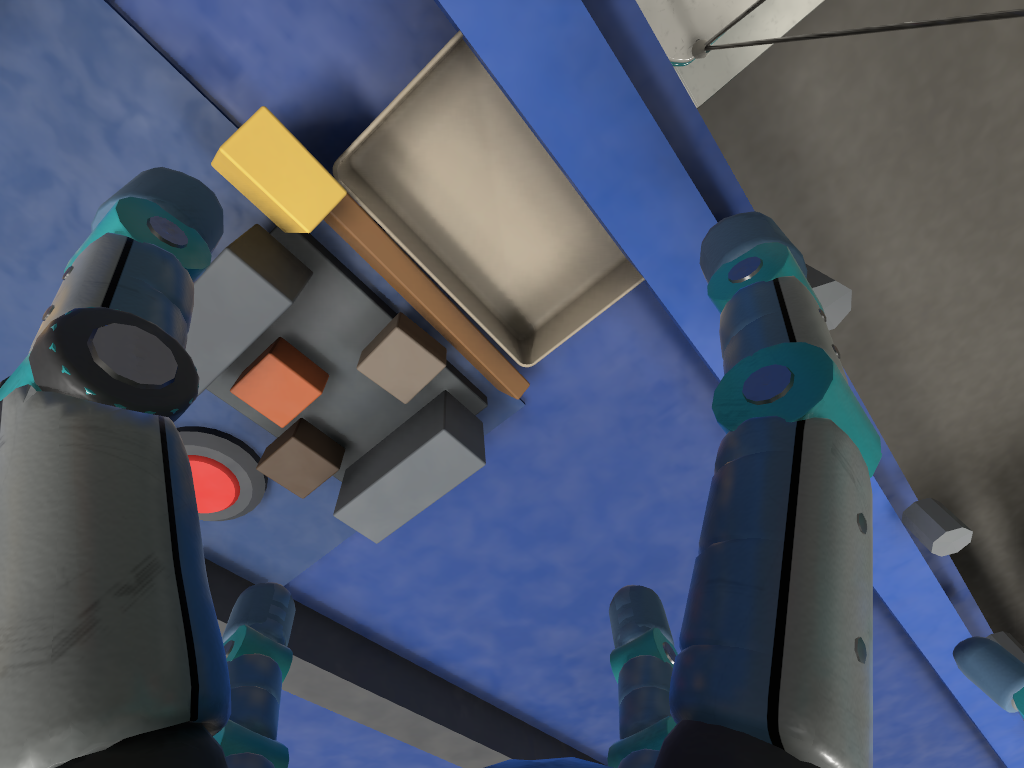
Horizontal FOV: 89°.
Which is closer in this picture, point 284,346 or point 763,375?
point 763,375

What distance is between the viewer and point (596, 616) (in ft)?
2.219

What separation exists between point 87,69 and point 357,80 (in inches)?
6.46

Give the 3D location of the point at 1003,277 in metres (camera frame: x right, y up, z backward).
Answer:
(1.355, 0.294, -1.446)

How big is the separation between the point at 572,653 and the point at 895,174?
1.339 m

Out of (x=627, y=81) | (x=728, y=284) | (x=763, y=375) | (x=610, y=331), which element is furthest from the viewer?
(x=610, y=331)

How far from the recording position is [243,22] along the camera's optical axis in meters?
0.328

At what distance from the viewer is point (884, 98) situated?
117.9 cm

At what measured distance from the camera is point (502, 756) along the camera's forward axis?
28.46 inches

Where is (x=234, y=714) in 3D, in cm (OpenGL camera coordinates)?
(-5.5, -6.5, -10.4)

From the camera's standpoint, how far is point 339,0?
0.326m

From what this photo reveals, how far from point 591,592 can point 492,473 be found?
234 millimetres

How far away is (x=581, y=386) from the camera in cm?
49.1

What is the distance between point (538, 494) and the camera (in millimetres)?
557

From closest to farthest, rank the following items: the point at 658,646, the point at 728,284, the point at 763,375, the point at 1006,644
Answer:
the point at 763,375 < the point at 728,284 < the point at 658,646 < the point at 1006,644

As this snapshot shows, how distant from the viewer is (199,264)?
7.8cm

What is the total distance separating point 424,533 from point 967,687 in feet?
2.634

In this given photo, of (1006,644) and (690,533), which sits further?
(1006,644)

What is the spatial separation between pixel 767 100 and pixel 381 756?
147.0 cm

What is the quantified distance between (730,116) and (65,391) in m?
1.375

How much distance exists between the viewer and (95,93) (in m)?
0.335

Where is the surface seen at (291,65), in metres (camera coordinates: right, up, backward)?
(-0.144, 0.207, -0.341)

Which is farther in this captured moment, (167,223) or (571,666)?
(571,666)
